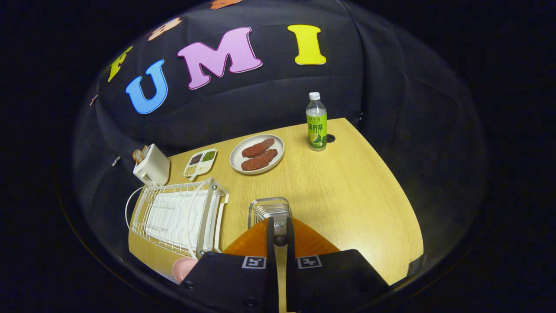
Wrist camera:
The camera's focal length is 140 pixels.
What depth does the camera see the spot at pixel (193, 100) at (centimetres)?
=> 52.1cm
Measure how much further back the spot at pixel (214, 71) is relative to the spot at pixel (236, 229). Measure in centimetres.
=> 13.5cm
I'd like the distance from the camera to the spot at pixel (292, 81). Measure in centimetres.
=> 55.7cm
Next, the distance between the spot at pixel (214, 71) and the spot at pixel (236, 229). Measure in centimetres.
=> 68.6cm
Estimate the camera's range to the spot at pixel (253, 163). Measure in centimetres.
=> 46.6cm
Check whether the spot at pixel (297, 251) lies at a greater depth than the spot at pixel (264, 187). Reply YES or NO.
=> NO
